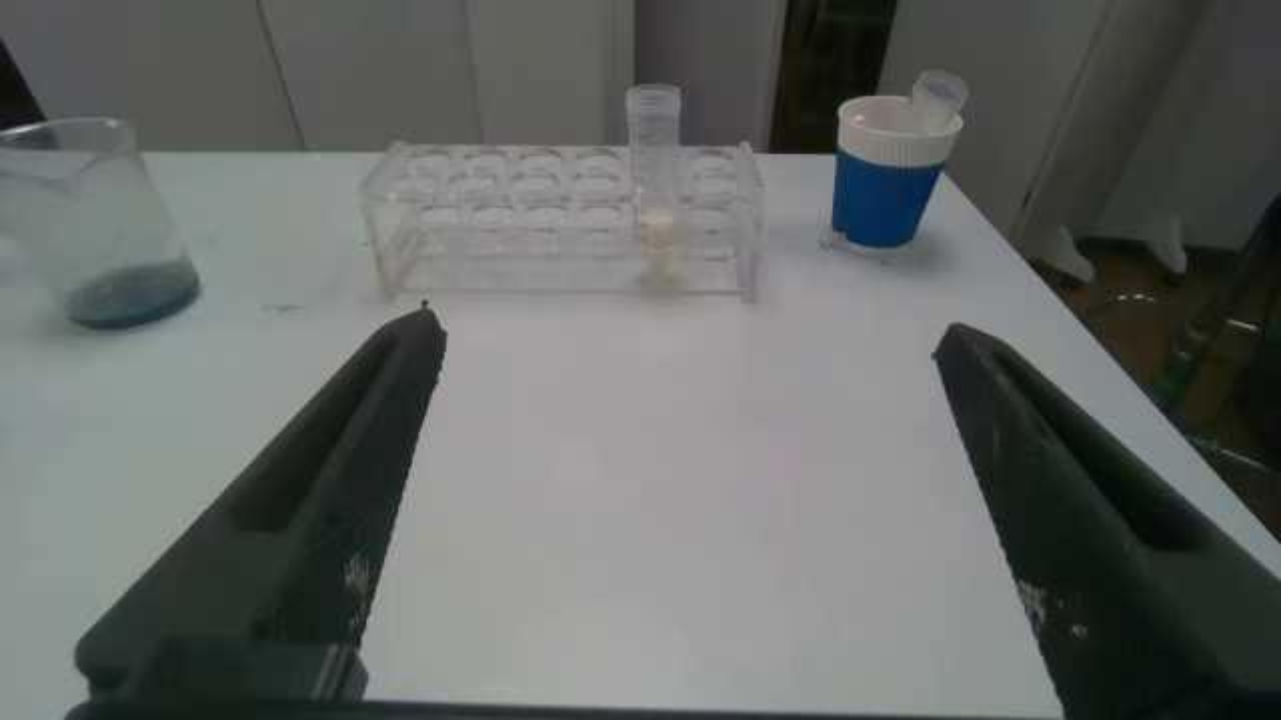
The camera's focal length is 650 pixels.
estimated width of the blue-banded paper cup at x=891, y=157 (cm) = 6
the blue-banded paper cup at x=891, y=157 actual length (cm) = 10
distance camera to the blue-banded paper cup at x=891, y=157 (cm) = 41
